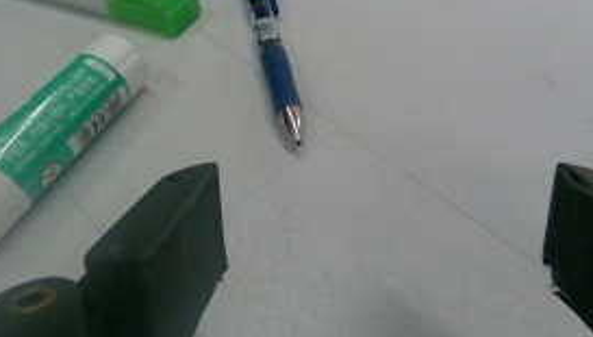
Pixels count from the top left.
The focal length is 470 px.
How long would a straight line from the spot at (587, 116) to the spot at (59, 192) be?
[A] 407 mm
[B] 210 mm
B
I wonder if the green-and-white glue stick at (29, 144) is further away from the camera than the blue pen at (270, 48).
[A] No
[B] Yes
A
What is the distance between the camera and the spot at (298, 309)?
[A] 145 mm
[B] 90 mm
A
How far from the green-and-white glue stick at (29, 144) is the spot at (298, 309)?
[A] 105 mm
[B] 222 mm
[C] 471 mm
A
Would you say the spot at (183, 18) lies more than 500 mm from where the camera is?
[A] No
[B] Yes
A
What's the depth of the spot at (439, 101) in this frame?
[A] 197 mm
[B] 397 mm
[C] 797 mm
A
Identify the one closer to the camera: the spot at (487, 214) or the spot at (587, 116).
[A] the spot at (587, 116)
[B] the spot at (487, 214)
B
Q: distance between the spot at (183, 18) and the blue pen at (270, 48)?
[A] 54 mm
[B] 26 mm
A
